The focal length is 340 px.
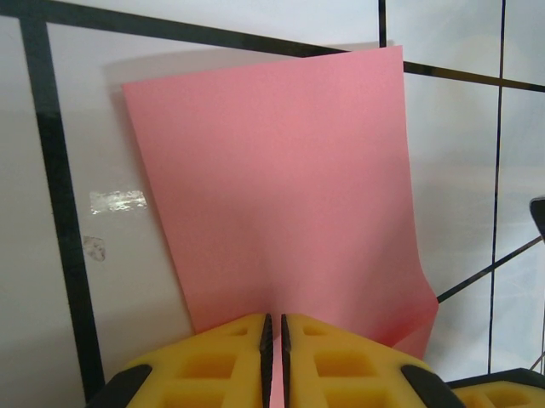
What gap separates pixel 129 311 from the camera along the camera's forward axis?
0.237ft

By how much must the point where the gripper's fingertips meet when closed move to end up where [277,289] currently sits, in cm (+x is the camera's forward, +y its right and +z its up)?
(0.2, 0.0, 1.1)

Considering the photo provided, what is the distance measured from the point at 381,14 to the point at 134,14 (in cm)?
8.2

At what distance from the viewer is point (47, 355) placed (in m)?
0.064

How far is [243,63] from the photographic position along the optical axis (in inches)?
3.26

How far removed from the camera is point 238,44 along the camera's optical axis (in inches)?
3.23

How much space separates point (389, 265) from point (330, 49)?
0.259 feet

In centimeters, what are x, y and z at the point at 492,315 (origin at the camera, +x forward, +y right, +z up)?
(19.4, 12.9, -6.4)

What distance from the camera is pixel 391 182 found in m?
0.122

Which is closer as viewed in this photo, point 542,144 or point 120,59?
point 120,59

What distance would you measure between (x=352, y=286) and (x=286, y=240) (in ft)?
0.118

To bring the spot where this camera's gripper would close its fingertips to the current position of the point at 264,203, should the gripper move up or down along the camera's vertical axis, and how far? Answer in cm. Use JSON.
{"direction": "up", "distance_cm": 3.5}

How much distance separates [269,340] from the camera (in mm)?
82

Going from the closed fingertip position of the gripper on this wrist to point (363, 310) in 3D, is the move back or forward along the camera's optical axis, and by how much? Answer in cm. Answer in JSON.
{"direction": "forward", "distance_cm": 2.6}

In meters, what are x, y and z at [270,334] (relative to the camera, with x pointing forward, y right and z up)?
(0.084, 0.000, -0.032)

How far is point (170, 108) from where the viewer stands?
0.073 m

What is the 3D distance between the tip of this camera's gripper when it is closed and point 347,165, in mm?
54

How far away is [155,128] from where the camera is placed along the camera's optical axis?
0.234 ft

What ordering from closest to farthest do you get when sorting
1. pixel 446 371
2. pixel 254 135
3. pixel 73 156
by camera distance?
pixel 73 156 < pixel 254 135 < pixel 446 371

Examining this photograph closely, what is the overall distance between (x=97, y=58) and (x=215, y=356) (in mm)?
65

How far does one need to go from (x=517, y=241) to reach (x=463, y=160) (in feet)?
0.306

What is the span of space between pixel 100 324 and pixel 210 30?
0.069 metres

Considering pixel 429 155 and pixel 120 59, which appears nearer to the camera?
pixel 120 59

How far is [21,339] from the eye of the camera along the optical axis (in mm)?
61

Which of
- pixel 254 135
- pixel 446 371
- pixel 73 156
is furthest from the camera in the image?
pixel 446 371

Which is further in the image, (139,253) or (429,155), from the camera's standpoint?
(429,155)

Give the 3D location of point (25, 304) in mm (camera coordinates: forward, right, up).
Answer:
(61, -45, -18)
